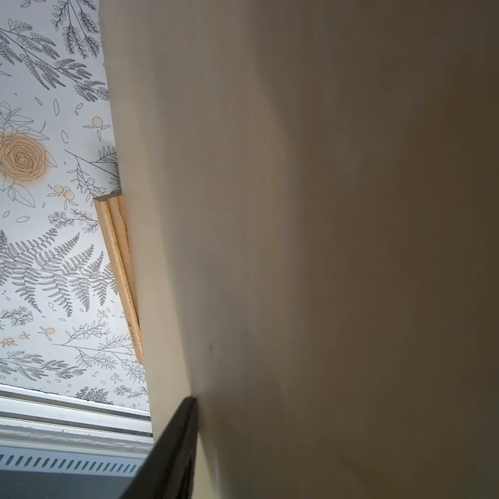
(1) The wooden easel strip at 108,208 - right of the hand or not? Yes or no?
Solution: no
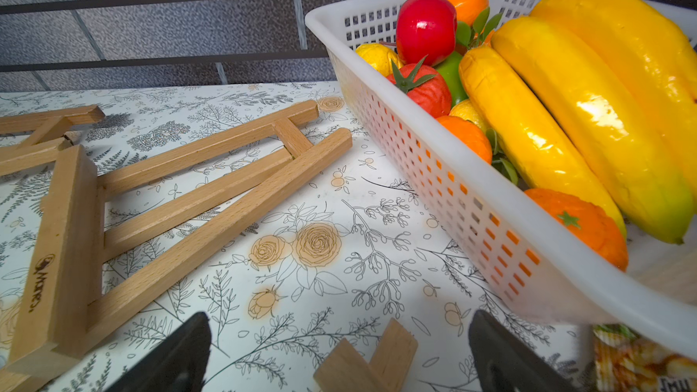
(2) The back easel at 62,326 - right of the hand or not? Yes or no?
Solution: no
